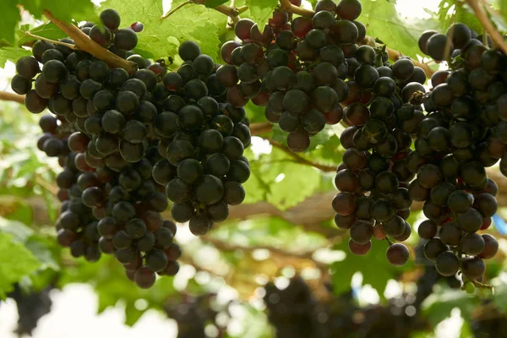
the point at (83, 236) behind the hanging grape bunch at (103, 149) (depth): 4.7 inches
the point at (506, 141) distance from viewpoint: 24.6 inches
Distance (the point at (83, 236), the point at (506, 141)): 14.6 inches
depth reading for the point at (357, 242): 26.3 inches
